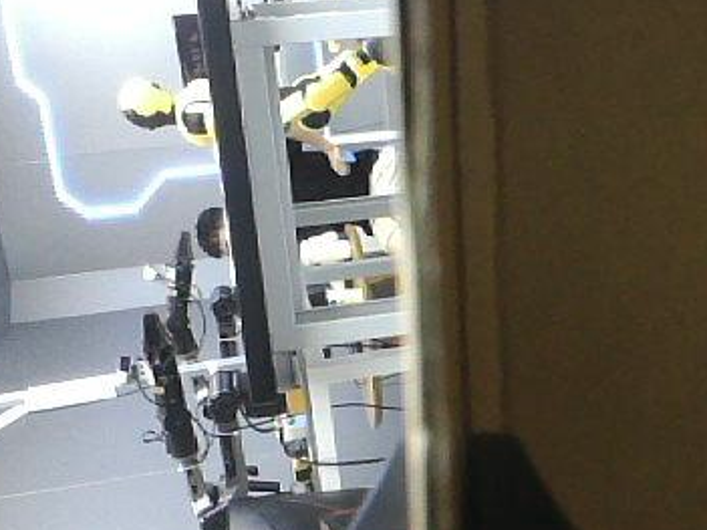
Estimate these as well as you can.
point (49, 15) observed depth: 4.93 m
range to point (121, 426): 4.50 m
point (291, 498) distance to camera: 1.69 m
viewer distance to point (21, 440): 4.50 m
